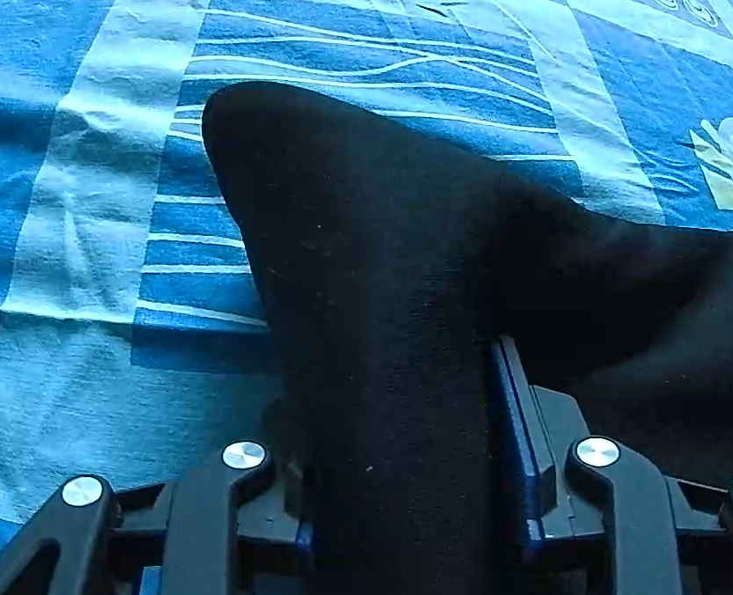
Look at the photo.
Would the spot at pixel (x=566, y=77) be farther from the viewpoint than the spot at pixel (x=526, y=307)?
a: No b: Yes
b
If I'm looking through this camera, how far away is the spot at pixel (x=274, y=252)?
a: 110 mm b: 226 mm c: 465 mm d: 53 mm
a
Are the camera and the spot at pixel (x=390, y=7) separated by more than 90 mm?
a: No b: Yes
b
How far is the spot at pixel (x=29, y=373) from where the picture was taken?
a: 424 mm b: 218 mm c: 827 mm d: 112 mm
d
